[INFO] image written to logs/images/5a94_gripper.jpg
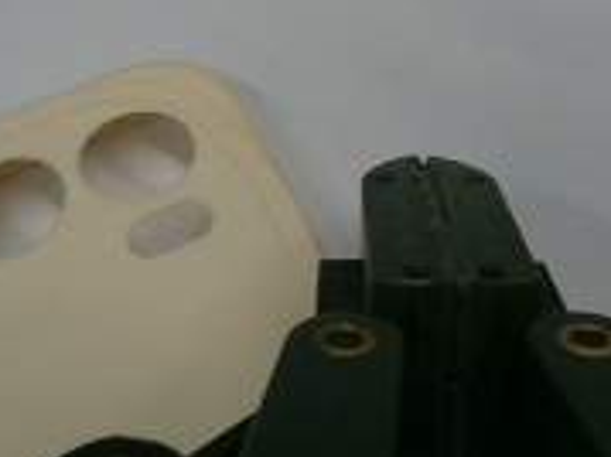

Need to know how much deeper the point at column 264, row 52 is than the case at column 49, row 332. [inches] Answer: roughly 1.4 inches
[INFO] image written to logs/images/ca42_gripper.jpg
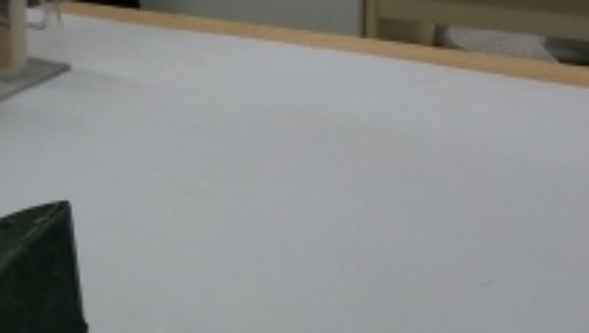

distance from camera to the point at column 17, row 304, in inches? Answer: roughly 3.1 inches
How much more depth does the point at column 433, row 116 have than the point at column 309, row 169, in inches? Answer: roughly 1.9 inches
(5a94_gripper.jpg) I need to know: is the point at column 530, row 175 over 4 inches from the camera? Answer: yes
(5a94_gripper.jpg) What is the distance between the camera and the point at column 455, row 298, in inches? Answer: roughly 3.0 inches
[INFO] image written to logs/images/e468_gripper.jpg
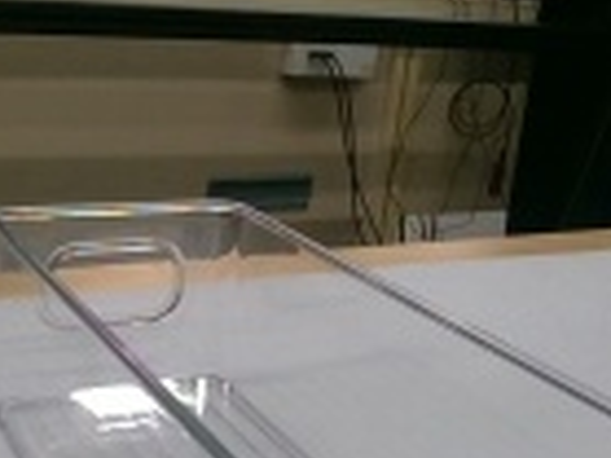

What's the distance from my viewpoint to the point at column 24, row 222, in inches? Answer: roughly 12.2 inches
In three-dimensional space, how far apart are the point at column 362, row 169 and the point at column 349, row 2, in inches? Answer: roughly 12.6 inches
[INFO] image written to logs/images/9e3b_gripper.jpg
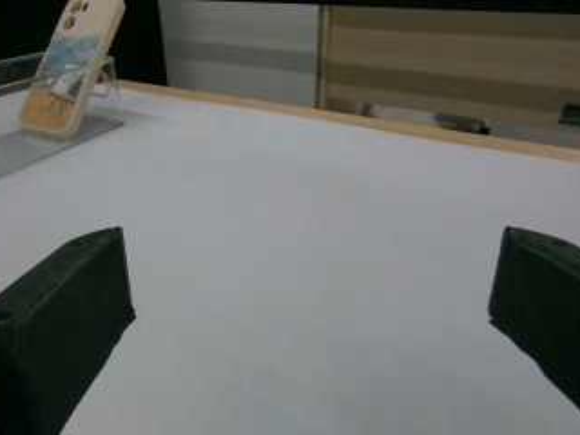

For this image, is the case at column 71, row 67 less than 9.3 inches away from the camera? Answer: no
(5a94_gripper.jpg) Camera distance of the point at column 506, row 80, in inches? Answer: roughly 5.5 inches
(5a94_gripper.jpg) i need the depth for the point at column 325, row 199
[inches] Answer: roughly 5.1 inches
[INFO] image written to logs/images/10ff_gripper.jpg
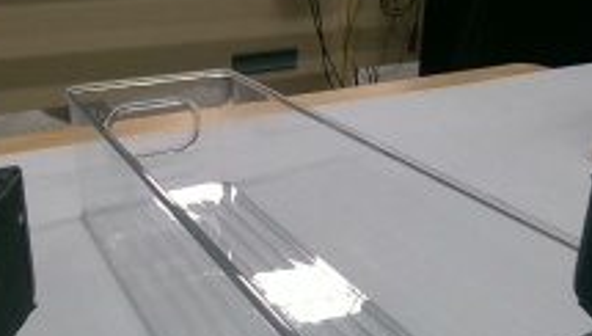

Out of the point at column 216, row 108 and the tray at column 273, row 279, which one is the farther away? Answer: the point at column 216, row 108
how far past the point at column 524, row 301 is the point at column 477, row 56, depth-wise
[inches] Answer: roughly 56.7 inches
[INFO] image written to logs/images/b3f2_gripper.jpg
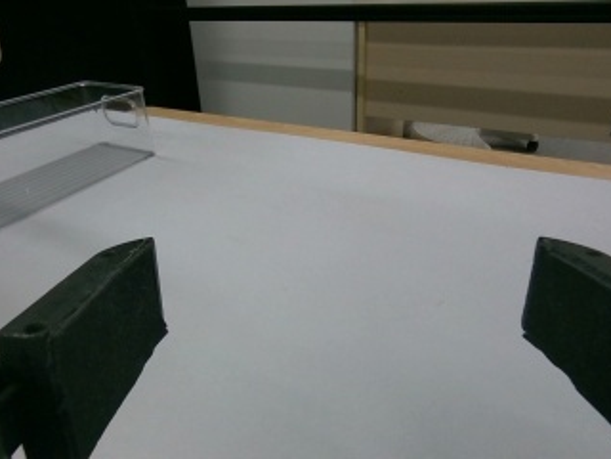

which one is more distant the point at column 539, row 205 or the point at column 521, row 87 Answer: the point at column 521, row 87
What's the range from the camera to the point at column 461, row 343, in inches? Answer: roughly 8.6 inches
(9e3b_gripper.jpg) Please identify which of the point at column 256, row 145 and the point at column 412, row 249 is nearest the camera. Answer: the point at column 412, row 249
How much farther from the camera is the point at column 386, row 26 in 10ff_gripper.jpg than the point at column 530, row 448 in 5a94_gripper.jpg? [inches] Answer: 72.8 inches
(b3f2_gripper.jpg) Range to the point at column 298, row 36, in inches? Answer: roughly 59.8 inches
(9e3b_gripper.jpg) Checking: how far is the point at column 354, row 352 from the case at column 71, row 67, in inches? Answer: roughly 15.2 inches
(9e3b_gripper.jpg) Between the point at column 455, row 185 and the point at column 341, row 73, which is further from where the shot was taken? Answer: the point at column 341, row 73
